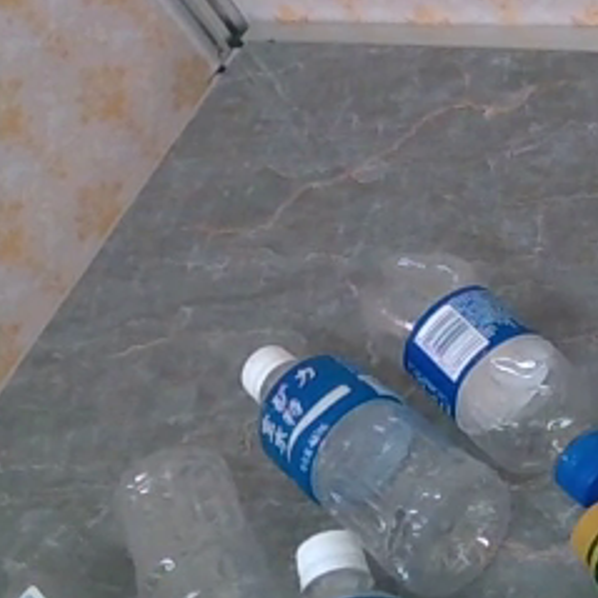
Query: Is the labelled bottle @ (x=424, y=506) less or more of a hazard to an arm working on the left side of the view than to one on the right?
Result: less
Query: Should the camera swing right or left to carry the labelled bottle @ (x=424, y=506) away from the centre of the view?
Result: left
